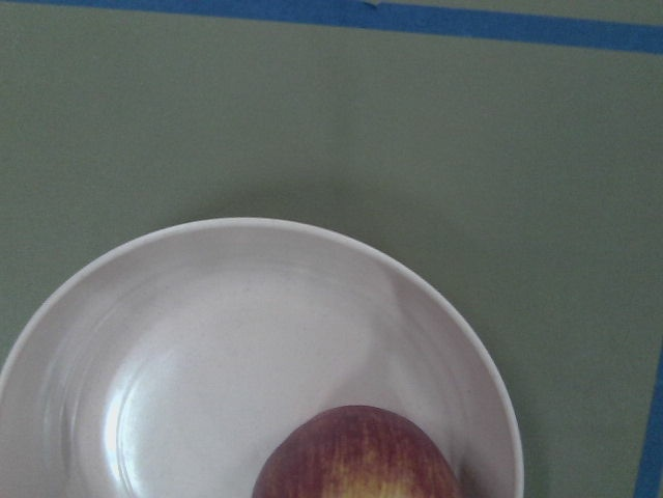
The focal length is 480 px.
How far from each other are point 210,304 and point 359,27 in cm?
12.2

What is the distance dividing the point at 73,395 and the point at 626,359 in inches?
8.89

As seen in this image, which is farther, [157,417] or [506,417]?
[157,417]

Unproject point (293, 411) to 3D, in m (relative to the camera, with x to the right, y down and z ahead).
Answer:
(-0.015, 0.066, 0.197)

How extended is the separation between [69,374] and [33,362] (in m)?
0.01

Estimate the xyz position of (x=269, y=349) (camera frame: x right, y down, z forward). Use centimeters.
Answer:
(-2.5, 4.0, 19.4)

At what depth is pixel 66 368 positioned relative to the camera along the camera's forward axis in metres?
0.19

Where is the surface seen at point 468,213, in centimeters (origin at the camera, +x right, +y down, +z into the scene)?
(5.4, -1.5, 19.1)

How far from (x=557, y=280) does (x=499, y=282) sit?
0.02m

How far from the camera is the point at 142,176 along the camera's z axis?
194mm

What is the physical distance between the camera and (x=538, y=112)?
7.27 inches

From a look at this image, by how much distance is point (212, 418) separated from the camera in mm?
198

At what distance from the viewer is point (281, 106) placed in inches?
7.40

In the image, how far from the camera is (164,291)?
186mm

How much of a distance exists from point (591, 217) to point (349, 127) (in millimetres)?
101

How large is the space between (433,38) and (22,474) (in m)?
0.23

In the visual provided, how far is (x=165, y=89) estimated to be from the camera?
0.19m

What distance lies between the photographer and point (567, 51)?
181mm

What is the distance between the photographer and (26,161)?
0.20 m

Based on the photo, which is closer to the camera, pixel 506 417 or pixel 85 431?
pixel 506 417
